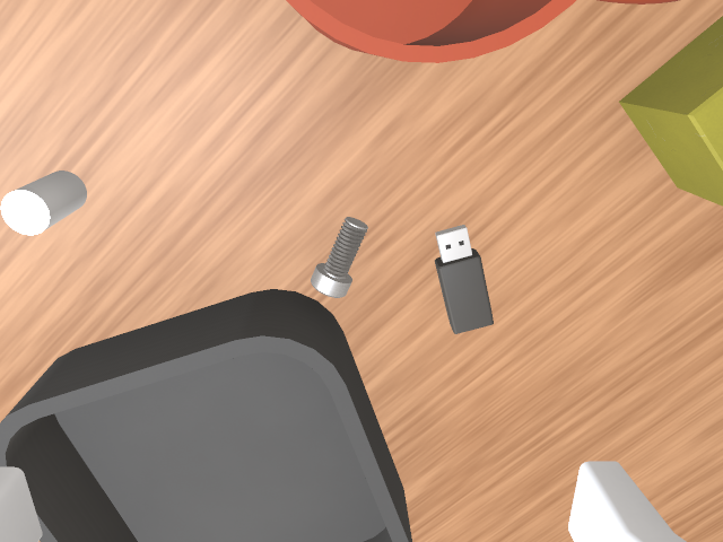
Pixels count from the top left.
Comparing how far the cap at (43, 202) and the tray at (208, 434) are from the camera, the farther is the tray.
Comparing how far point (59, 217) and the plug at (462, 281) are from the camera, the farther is the plug at (462, 281).
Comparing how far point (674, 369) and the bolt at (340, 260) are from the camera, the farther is point (674, 369).
